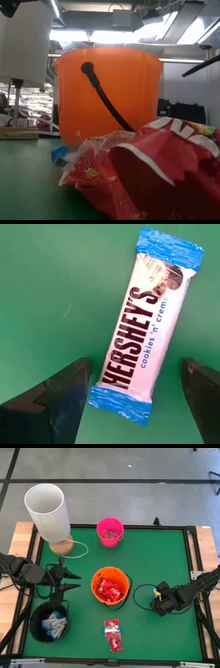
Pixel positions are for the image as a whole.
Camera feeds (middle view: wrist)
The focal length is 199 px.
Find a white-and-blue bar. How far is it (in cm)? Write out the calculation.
Location: (146, 321)
Opposite edges: (115, 412), (174, 236)
Size in the image = sqrt((174 - 115)^2 + (412 - 236)^2) = 186 px
Real size ≈ 9.4 cm
Distance from the camera = focal length * real size / size in the image = 199 * 9.4 / 186 = 10.1 cm
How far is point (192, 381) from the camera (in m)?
0.09
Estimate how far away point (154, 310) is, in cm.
9.8
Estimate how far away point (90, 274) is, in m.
0.10
